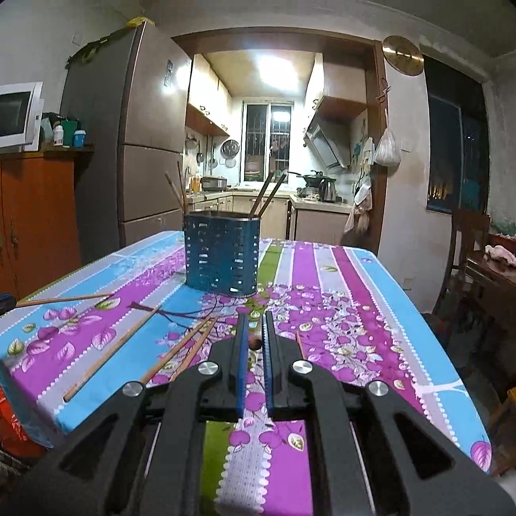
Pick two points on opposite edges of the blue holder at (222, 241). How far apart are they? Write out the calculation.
Real size ≈ 13.6 cm
Edges: (185, 252), (258, 255)
Size in the image = √((258 - 185)² + (255 - 252)²) = 73 px
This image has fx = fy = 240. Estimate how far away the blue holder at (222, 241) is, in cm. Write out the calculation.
Depth = focal length × real size / size in the image = 240 × 13.6 / 73 = 44.7 cm
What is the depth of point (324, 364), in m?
0.275
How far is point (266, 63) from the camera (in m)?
2.050
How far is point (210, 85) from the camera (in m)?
2.188
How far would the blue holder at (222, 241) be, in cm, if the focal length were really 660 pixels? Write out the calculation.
Depth = focal length × real size / size in the image = 660 × 13.6 / 73 = 123.0 cm
